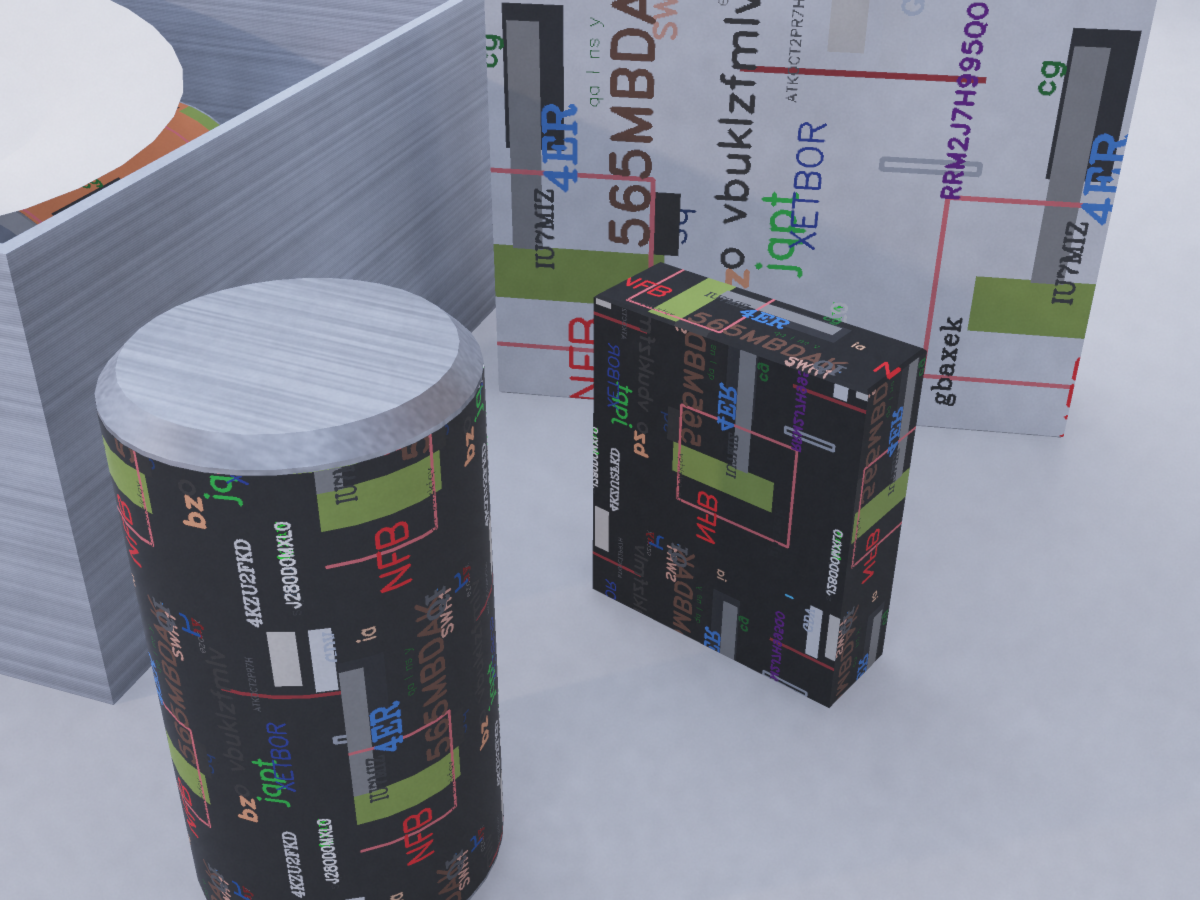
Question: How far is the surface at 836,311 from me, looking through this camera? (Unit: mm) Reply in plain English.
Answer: I'd say 437 mm.

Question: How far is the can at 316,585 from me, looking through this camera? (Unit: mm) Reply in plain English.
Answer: I'd say 223 mm.

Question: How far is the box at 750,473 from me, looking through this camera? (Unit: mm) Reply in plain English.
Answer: I'd say 322 mm.

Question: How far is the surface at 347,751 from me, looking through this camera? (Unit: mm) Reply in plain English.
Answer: I'd say 243 mm.

